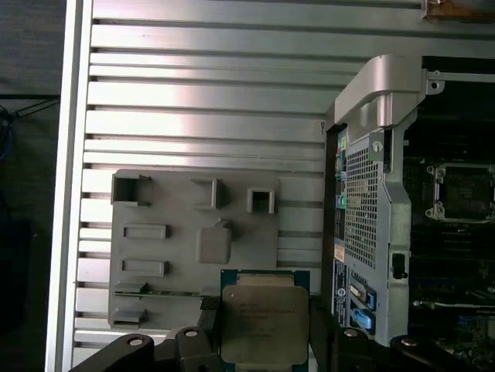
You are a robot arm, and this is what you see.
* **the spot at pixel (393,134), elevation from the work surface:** 15.6 cm
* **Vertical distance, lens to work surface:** 41.2 cm
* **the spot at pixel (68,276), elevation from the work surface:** 0.0 cm
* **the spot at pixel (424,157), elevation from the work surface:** 2.3 cm
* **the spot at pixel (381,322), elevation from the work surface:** 16.2 cm
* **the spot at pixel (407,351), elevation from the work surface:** 30.9 cm
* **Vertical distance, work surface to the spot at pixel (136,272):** 1.9 cm
